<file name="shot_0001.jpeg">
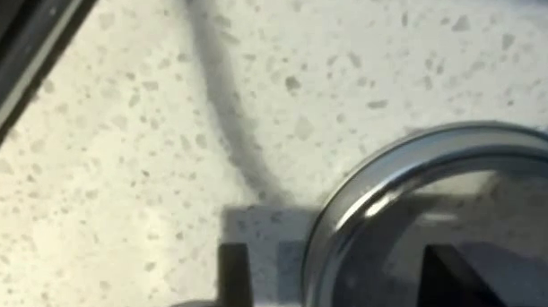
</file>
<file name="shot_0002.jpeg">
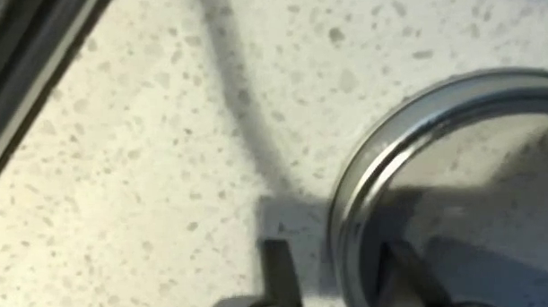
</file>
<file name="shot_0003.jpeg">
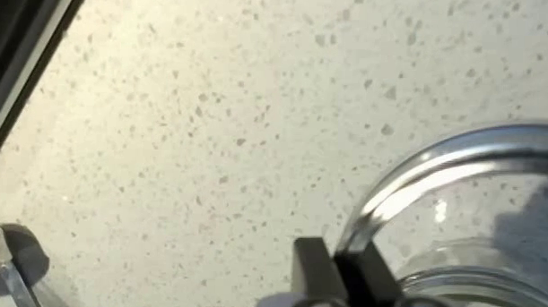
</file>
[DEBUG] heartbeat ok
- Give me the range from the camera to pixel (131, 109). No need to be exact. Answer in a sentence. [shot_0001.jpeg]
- Looking through the camera, pixel (131, 109) is about 17cm away.
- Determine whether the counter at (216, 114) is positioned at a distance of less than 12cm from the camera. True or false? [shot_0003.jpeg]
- false
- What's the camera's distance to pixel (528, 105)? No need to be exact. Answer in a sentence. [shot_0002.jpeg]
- The camera's distance to pixel (528, 105) comes out to 17cm.
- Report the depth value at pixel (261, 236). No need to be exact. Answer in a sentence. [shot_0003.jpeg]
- The z-distance from the camera to pixel (261, 236) is 30cm.
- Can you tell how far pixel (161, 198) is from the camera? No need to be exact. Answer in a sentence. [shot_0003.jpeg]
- From the look of it, pixel (161, 198) is 31cm from the camera.
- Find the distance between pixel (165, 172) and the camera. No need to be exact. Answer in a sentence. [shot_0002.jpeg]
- The picture puts pixel (165, 172) at a depth of 18cm.
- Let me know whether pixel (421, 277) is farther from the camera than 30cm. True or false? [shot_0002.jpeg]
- false
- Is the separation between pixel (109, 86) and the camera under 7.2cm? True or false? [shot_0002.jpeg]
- false
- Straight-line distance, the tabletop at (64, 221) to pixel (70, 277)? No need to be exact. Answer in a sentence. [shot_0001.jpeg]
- Going straight from the tabletop at (64, 221) to pixel (70, 277) covers 2cm.
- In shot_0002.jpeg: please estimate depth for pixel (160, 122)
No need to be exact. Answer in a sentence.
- In camera coordinates, pixel (160, 122) has a depth of 18cm.
